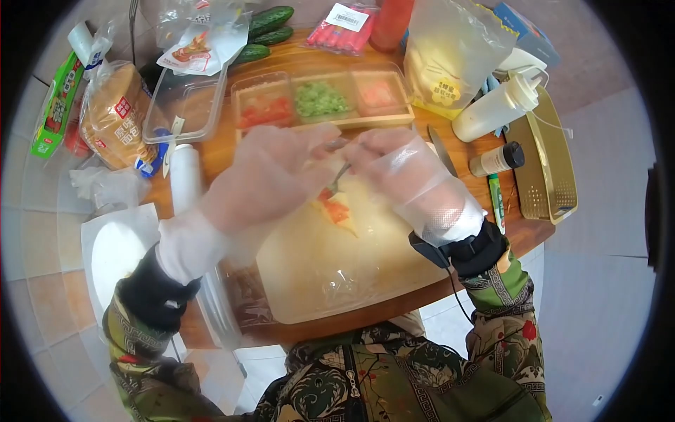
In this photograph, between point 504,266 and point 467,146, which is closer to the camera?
point 504,266

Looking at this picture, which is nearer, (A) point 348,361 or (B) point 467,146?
(A) point 348,361

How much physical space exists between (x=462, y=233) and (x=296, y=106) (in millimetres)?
288

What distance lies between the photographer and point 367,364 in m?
0.23

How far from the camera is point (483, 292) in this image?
209mm

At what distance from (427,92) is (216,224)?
0.36 meters

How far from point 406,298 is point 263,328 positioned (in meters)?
0.24

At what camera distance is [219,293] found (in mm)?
273

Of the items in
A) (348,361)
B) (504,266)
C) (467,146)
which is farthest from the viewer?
(467,146)

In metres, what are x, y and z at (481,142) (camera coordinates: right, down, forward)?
(0.309, -0.156, 0.350)

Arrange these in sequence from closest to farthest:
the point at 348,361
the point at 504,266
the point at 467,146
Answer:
the point at 504,266, the point at 348,361, the point at 467,146

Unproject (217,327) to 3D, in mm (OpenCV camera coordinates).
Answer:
(-168, 162, 256)

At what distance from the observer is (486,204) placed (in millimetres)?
355

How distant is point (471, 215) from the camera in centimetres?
18.5

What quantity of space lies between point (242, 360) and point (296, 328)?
3.328 ft

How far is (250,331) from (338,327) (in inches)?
5.68

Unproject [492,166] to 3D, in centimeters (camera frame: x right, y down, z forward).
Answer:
(27.6, -8.7, 28.9)

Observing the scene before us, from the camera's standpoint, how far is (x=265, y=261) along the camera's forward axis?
30.1cm

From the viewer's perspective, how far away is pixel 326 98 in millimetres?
297

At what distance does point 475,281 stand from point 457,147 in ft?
0.85

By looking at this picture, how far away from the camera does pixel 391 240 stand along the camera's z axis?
0.33m

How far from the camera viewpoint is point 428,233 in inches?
7.89
